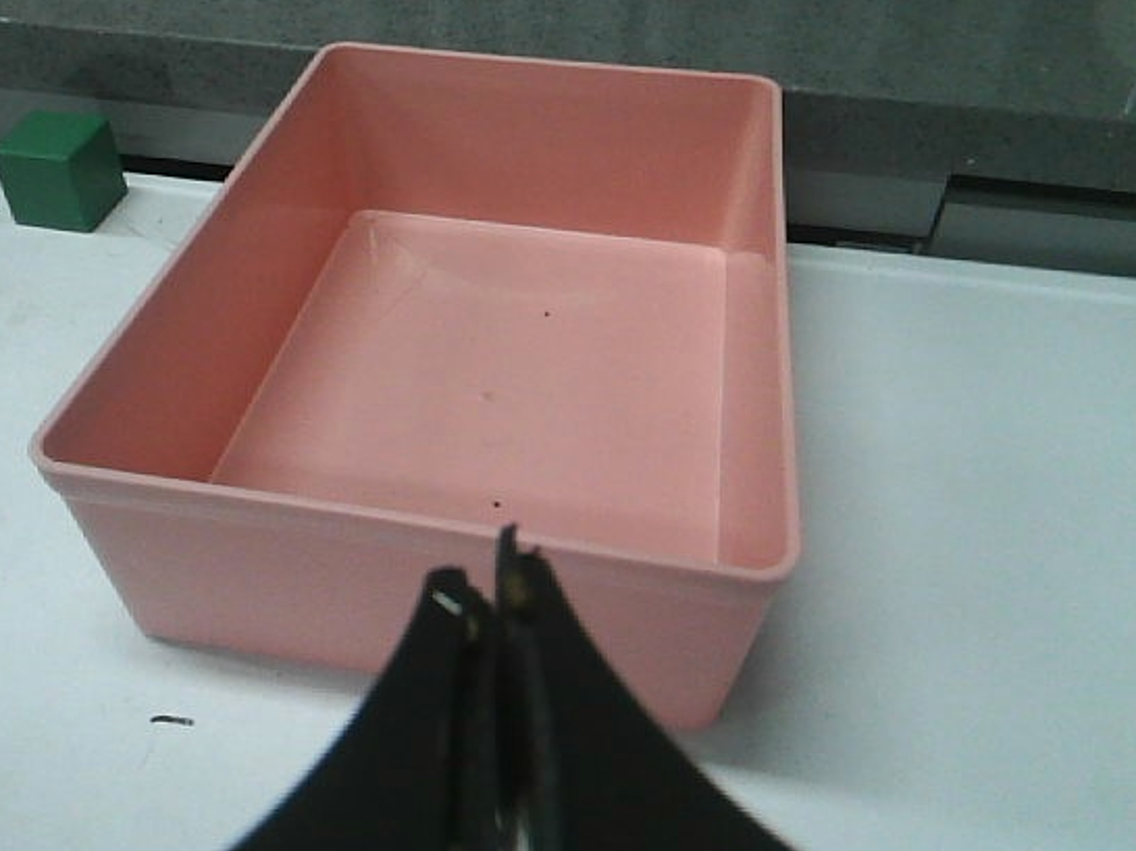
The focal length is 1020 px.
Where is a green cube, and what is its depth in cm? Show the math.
Pixel: (59, 169)
Endpoints: (40, 112), (80, 230)
Apparent size = √((80 − 40)² + (230 − 112)²) = 125 px
Real size ≈ 7.2 cm
Distance from the camera = focal length × real size ÷ apparent size = 1020 × 7.2 ÷ 125 = 58.8 cm
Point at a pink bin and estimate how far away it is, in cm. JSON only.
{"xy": [475, 298], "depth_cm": 54.1}
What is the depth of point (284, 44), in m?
0.568
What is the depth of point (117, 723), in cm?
36.8
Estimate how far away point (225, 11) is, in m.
0.584
